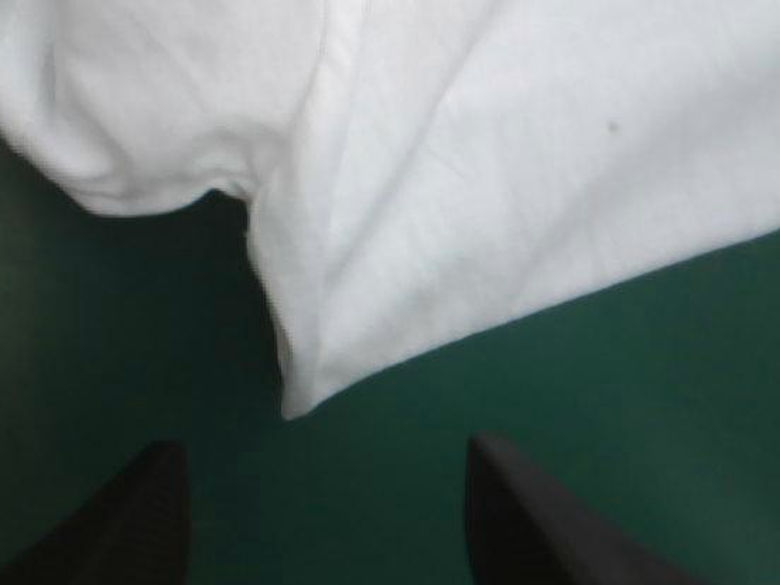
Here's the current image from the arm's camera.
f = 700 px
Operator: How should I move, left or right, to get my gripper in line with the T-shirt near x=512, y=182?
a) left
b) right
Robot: b)
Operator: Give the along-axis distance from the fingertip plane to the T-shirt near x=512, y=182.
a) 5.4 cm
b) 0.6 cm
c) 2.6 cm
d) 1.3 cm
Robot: a)
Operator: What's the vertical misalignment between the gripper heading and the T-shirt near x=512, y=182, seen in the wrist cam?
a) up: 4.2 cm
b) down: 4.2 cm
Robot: a)
